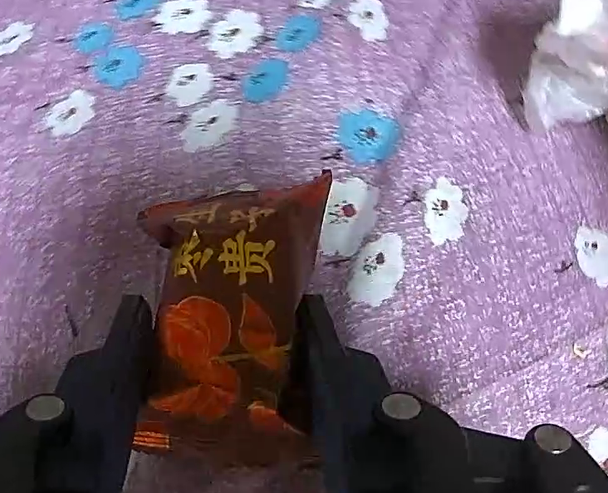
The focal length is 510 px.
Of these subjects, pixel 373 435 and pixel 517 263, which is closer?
pixel 373 435

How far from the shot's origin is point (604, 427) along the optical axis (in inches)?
4.82

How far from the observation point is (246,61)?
0.18 m

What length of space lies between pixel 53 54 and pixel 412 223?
0.16 meters

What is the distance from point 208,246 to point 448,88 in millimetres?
113

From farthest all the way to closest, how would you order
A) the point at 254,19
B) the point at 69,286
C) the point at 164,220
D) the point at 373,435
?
the point at 254,19, the point at 69,286, the point at 164,220, the point at 373,435

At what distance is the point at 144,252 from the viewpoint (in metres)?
0.15

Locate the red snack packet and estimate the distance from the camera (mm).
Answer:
(237,314), 104 mm

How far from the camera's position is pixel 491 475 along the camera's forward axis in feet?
0.24

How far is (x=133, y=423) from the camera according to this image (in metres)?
0.09

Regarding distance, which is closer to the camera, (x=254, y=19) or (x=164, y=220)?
(x=164, y=220)

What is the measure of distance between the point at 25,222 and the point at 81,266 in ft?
0.09

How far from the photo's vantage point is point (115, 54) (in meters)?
0.18

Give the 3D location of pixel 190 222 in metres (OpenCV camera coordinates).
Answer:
(-0.025, -0.005, 0.112)

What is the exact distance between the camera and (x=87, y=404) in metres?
0.08

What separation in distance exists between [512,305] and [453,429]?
2.83 inches

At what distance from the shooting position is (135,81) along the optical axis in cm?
17.7

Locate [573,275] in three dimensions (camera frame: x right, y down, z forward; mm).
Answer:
(84, 11, 143)
